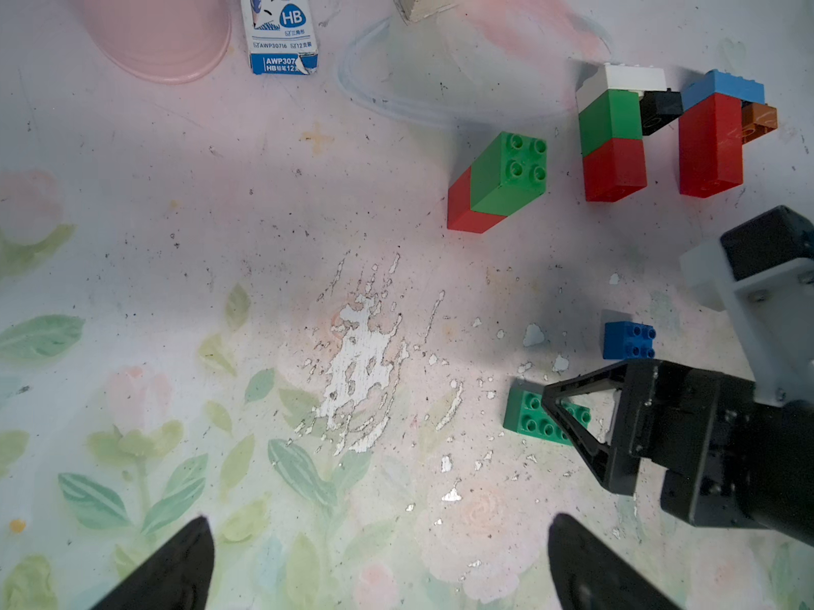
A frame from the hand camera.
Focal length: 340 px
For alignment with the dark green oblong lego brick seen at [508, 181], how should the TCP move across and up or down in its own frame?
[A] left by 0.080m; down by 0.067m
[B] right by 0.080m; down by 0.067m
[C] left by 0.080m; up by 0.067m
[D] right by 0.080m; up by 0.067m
D
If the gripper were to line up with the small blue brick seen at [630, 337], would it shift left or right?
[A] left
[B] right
B
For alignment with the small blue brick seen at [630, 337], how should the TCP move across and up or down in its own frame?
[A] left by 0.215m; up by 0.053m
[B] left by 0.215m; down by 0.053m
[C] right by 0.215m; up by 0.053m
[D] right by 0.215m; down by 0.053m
D
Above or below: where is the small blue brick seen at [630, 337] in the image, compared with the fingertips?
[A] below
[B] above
B
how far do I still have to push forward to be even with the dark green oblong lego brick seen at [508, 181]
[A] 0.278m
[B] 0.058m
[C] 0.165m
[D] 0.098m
C
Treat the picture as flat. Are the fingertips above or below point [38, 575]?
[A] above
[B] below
A
